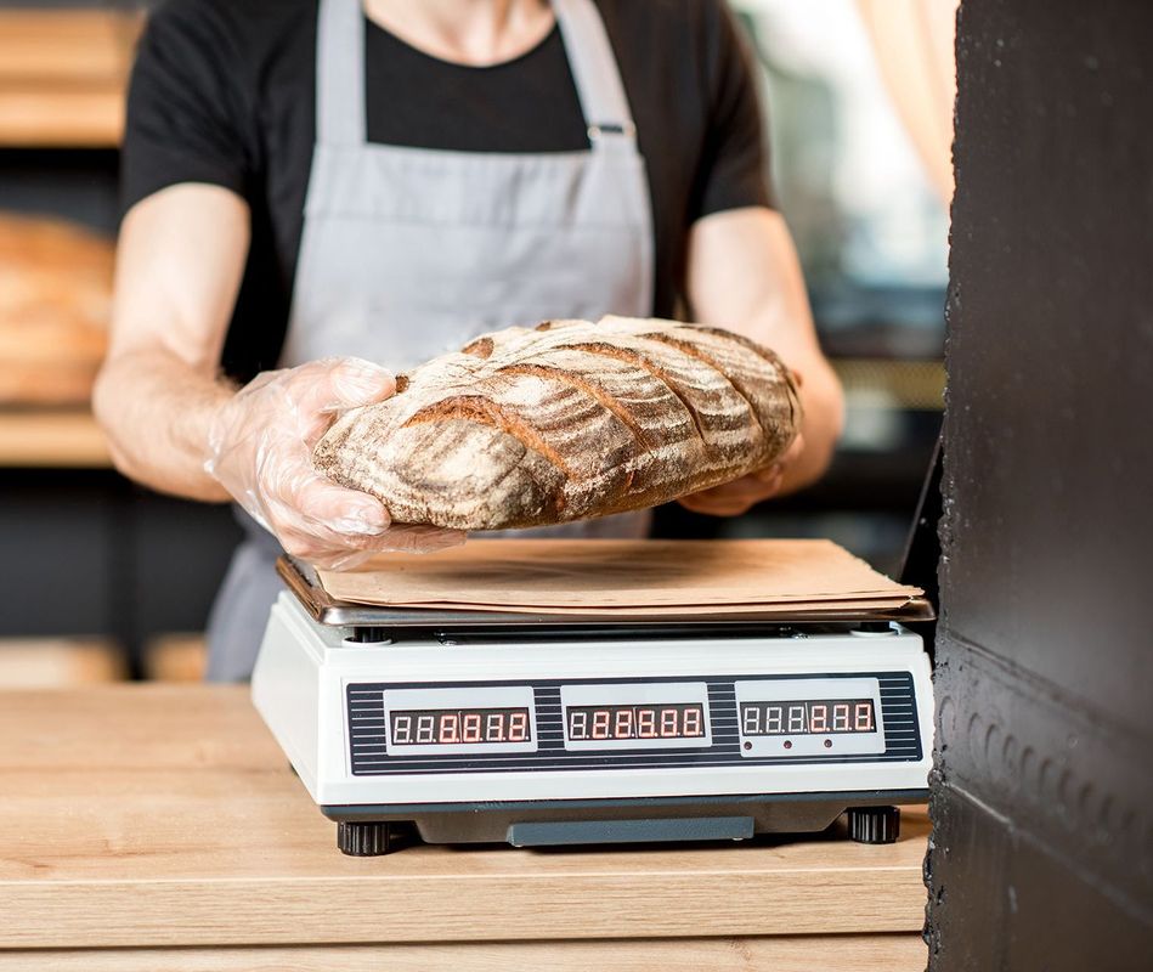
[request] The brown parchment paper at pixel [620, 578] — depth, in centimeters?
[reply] 124.5 cm, roughly.
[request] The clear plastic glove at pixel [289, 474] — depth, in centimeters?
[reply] 116.2 cm, roughly.
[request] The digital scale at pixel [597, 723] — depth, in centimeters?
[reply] 112.5 cm, roughly.
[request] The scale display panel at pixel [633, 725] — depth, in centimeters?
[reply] 112.8 cm, roughly.
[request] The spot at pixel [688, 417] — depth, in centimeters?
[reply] 118.1 cm, roughly.
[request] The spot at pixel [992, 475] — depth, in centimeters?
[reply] 89.6 cm, roughly.
